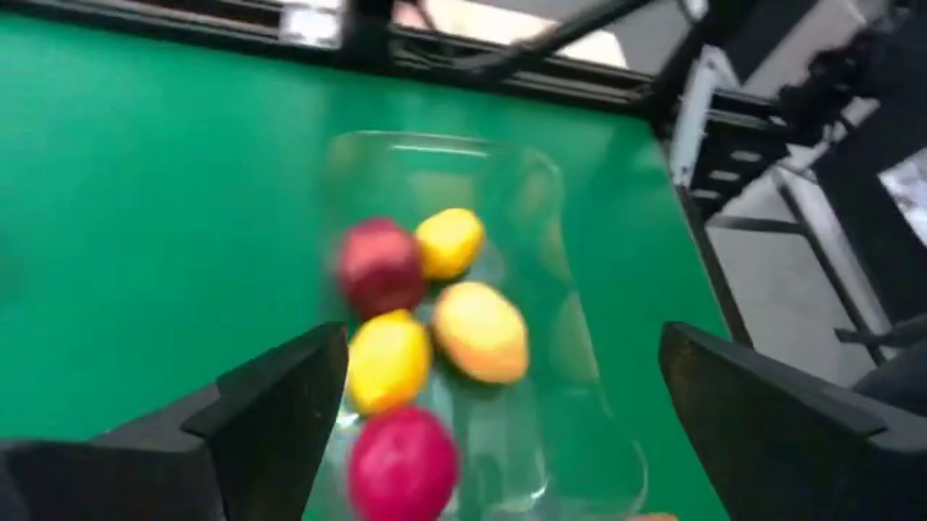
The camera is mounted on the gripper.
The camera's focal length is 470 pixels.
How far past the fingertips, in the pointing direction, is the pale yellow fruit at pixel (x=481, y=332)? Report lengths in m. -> 0.189 m
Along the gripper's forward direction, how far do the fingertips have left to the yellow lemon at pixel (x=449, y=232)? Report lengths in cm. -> 25.8 cm
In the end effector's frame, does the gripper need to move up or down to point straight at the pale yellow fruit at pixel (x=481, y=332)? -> down
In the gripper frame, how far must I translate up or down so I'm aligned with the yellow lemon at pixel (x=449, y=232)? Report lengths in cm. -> down: 4.6 cm
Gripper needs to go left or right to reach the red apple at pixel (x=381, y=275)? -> left
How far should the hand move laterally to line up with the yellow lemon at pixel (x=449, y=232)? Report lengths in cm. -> left: 2.4 cm
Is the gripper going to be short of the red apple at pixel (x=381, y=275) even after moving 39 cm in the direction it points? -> no
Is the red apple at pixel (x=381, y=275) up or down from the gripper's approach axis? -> down
